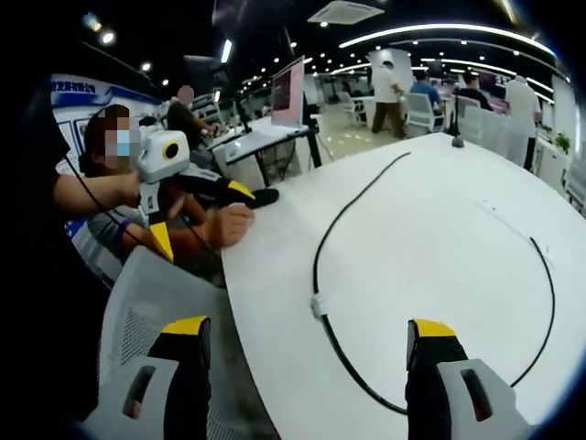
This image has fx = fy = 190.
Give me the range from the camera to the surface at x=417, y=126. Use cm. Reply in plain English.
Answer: In camera coordinates, the surface at x=417, y=126 has a depth of 211 centimetres.
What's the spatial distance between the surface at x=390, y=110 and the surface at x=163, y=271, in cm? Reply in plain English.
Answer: In the real scene, the surface at x=390, y=110 and the surface at x=163, y=271 are separated by 368 centimetres, point to point.
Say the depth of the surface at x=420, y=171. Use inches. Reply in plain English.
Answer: Seen from the camera, the surface at x=420, y=171 lies at a depth of 19 inches.
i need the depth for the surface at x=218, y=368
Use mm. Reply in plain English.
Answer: The surface at x=218, y=368 appears at a camera distance of 206 millimetres.
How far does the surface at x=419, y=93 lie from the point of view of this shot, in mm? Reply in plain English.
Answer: Relative to the camera, the surface at x=419, y=93 sits at a depth of 1708 millimetres.
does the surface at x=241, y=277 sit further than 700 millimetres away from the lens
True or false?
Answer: False.
